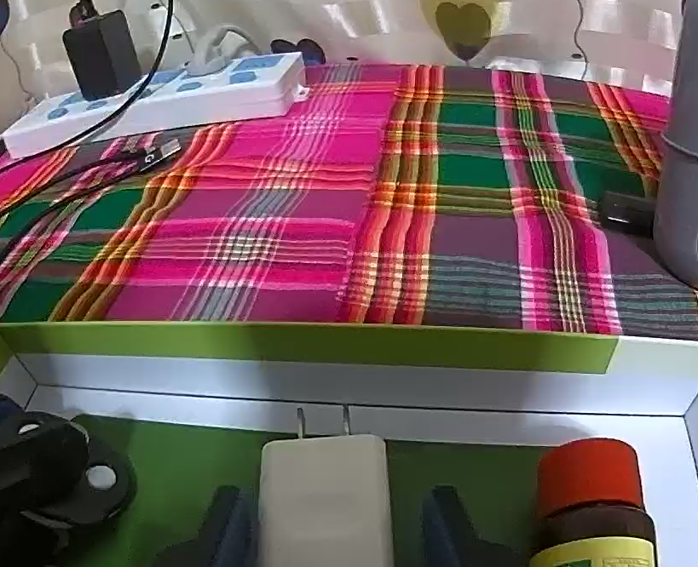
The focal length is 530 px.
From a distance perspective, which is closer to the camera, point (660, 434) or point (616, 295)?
point (660, 434)

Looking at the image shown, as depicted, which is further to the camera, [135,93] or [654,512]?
[135,93]

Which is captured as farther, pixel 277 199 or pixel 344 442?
pixel 277 199

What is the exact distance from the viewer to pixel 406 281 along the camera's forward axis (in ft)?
0.660

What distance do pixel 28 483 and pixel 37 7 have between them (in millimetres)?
498

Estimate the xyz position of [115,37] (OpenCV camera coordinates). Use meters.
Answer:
(-0.175, -0.198, 0.346)

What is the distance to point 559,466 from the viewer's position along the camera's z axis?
0.361 feet

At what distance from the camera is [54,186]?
31.4 cm

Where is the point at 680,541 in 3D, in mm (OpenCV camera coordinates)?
(94, 67, 111)

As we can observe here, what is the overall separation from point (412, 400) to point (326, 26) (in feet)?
1.149

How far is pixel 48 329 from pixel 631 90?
0.422 meters

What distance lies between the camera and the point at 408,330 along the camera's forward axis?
13.5cm

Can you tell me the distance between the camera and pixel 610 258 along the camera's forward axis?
19.8 centimetres

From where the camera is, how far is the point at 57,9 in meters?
0.404

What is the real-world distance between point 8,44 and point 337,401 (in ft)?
1.684

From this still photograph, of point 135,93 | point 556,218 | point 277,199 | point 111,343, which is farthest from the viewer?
point 135,93

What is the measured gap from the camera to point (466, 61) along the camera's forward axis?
393 millimetres

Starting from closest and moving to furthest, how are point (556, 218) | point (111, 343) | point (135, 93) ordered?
point (111, 343) → point (556, 218) → point (135, 93)

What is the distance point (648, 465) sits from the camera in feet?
0.426

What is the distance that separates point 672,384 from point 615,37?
0.332m

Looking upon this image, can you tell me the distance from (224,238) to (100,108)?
215 millimetres

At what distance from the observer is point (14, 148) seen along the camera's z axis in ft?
1.217

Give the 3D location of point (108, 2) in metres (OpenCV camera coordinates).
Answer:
(-0.211, -0.265, 0.393)
